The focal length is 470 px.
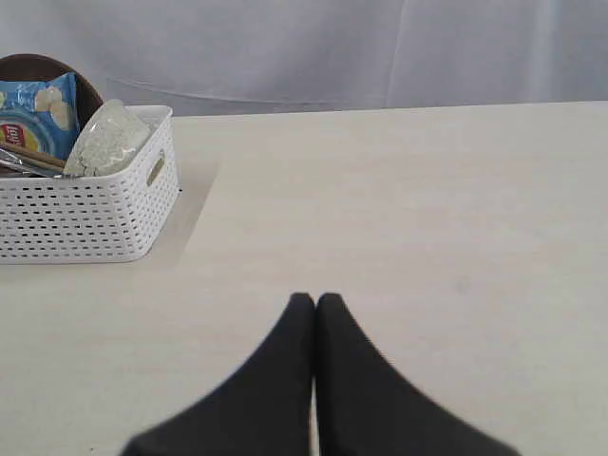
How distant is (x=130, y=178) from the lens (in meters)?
0.389

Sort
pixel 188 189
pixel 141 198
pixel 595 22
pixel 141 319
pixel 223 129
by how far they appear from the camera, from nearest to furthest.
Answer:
pixel 141 319
pixel 141 198
pixel 188 189
pixel 223 129
pixel 595 22

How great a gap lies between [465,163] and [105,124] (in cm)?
37.3

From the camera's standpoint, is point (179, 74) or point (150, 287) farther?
point (179, 74)

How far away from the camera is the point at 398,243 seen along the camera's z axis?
0.417m

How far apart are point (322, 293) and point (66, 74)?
1.037 feet

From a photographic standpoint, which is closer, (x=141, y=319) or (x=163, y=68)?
(x=141, y=319)

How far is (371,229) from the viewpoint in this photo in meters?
0.436

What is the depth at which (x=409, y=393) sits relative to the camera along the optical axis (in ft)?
0.238

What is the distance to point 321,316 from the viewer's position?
0.101 m

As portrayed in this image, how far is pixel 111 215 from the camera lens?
1.280 feet

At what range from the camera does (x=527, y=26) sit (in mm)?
945

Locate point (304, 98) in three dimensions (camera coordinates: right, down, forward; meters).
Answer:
(0.003, -0.250, 1.052)

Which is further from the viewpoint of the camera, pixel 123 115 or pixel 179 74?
pixel 179 74

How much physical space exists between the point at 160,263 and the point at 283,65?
70.4 centimetres

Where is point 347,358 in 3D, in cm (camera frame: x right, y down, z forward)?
(0.8, 2.6, 8.3)

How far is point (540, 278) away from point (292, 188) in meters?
0.250

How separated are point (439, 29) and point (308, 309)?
3.206ft

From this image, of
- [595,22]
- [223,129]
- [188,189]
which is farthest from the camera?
[595,22]

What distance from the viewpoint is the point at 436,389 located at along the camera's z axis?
29.6 centimetres

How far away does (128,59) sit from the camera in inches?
39.69

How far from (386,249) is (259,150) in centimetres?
23.8

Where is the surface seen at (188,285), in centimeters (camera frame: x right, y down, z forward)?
(-9.4, 6.3, 38.6)
